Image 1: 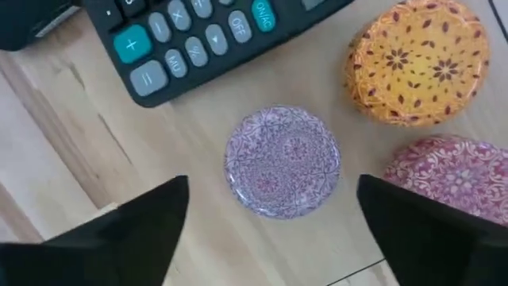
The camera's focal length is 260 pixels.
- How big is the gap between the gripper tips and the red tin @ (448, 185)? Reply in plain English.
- Straight-line range from the fingertips to the red tin @ (448, 185): 8.9 cm.
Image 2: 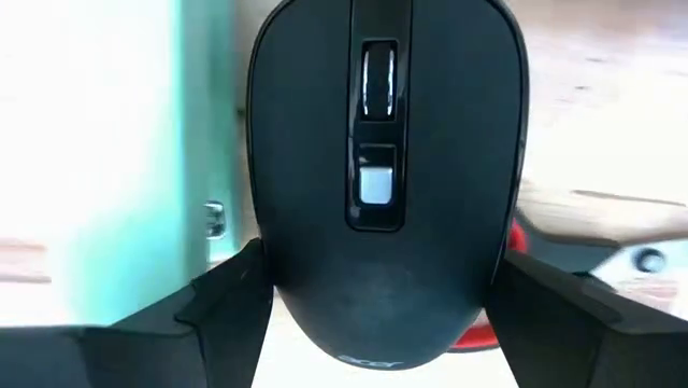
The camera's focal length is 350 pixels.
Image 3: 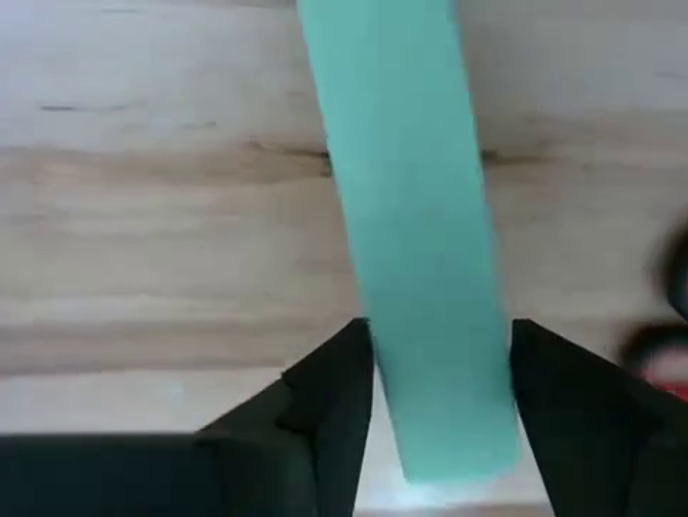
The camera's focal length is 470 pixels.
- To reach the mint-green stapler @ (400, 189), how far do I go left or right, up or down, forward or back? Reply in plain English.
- Measured from the fingertips in the gripper frame, the mint-green stapler @ (400, 189) lies 1.1 cm left, 3.8 cm up and 0.4 cm back.
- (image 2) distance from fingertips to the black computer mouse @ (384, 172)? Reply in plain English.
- The gap between the jaw tips and the black computer mouse @ (384, 172) is about 4.0 cm.
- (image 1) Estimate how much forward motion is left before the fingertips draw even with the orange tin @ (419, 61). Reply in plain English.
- Along the tool axis, the orange tin @ (419, 61) sits beyond the tool tip by 3.1 cm.
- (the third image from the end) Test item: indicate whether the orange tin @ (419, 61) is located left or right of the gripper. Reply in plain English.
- To bring the tool in line with the orange tin @ (419, 61), nudge it right.
